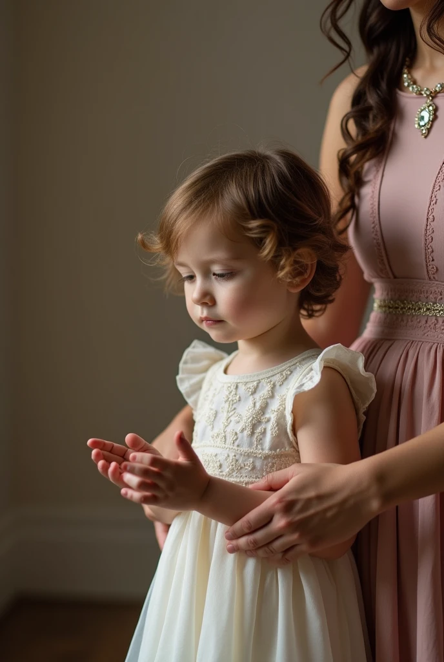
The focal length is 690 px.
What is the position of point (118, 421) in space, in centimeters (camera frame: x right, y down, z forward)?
(-34, 29, 223)

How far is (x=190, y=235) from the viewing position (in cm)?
109

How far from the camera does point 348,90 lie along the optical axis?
141 cm

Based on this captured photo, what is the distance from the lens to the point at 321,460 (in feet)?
3.34

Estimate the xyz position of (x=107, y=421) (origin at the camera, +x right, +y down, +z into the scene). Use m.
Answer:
(-0.37, 0.29, 2.23)

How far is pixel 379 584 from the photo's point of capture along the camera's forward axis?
1.10m

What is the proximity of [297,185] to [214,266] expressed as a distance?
195 millimetres

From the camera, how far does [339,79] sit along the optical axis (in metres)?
2.03

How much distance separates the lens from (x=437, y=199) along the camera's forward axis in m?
1.13

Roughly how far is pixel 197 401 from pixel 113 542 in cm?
112

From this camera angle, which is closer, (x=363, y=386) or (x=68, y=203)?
(x=363, y=386)

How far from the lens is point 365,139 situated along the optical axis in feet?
4.10

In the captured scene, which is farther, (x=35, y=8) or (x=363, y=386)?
(x=35, y=8)

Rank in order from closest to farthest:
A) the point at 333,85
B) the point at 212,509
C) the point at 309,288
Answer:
the point at 212,509, the point at 309,288, the point at 333,85

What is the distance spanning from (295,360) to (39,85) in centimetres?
140

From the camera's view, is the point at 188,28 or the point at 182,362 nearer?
the point at 182,362

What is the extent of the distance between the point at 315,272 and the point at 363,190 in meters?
0.21

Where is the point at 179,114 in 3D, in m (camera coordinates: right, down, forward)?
(-0.13, -0.65, 2.05)

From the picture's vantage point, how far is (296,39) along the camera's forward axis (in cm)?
200

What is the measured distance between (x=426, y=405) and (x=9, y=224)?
1.47m

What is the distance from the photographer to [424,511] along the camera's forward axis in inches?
42.5

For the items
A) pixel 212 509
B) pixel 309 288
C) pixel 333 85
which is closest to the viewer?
pixel 212 509

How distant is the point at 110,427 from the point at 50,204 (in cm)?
73
